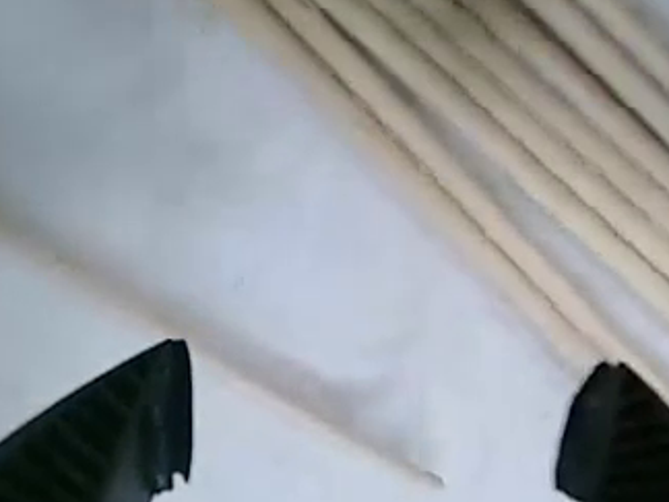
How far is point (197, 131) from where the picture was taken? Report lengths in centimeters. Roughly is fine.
17 cm
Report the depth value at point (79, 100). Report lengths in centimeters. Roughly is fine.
16 cm
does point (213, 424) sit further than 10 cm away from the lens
yes
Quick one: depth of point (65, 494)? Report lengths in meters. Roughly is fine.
0.10 m
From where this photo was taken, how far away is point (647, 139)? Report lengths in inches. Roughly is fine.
7 in
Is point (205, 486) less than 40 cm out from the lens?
yes
